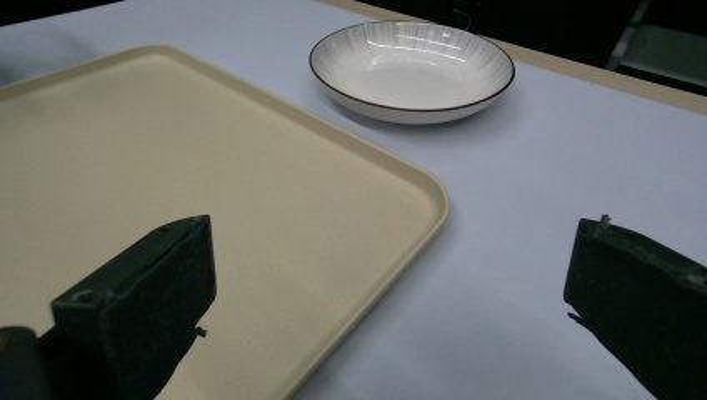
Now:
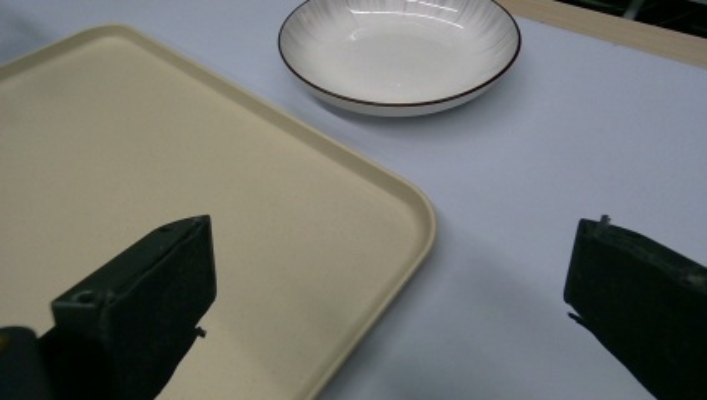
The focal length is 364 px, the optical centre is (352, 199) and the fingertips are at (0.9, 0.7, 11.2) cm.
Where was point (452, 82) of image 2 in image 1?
[456, 98]
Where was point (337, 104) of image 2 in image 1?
[358, 109]
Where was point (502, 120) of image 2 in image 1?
[500, 132]
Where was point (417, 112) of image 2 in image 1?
[427, 119]
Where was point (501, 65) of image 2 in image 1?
[498, 87]
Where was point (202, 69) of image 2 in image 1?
[239, 80]
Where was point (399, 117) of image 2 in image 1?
[412, 125]
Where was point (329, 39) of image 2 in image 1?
[350, 65]
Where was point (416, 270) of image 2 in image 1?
[424, 246]
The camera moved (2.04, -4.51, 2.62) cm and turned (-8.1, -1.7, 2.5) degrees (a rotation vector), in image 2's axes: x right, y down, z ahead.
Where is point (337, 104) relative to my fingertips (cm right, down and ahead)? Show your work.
Same point in image 1: (358, 109)
Lens distortion: small
With the camera's turn undone = (358, 109) rotated by (8.1, 1.7, -2.5) degrees = (364, 52)
Disparity in y = 52 - 104 = -52 px
Pixels from centre = 52 - 199 = -147 px
Depth = (focal length * move down - pixels from centre * move ahead) / disparity = (364 * (-4.51) - (-147) * 2.62) / (-52) = (-1641.64 - (-385.14)) / (-52) = -1256.5 / (-52) = 24.2 cm
Right of the camera = (x - centre x) * depth / focal length = (337 - 352) * 24.2 / 364 = -1.0 cm
Down from the camera = (y - centre y) * depth / focal length = (104 - 199) * 24.2 / 364 = -6.3 cm
Offset = (right, down, depth) - fingertips = (-1.0, -6.3, 24.2) - (0.9, 0.7, 11.2) = (-1.9, -7.0, 13.0) cm
Between the fingers? no
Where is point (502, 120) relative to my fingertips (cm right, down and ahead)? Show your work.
Same point in image 1: (500, 132)
Lens distortion: small
With the camera's turn undone = (500, 132) rotated by (8.1, 1.7, -2.5) degrees = (514, 69)
Disparity in y = 69 - 120 = -51 px
Pixels from centre = 69 - 199 = -130 px
Depth = (focal length * move down - pixels from centre * move ahead) / disparity = (364 * (-4.51) - (-130) * 2.62) / (-51) = (-1641.64 - (-340.6)) / (-51) = -1301.04 / (-51) = 25.5 cm
Right of the camera = (x - centre x) * depth / focal length = (502 - 352) * 25.5 / 364 = 10.5 cm
Down from the camera = (y - centre y) * depth / focal length = (120 - 199) * 25.5 / 364 = -5.5 cm
Offset = (right, down, depth) - fingertips = (10.5, -5.5, 25.5) - (0.9, 0.7, 11.2) = (9.6, -6.2, 14.3) cm
Between the fingers? no
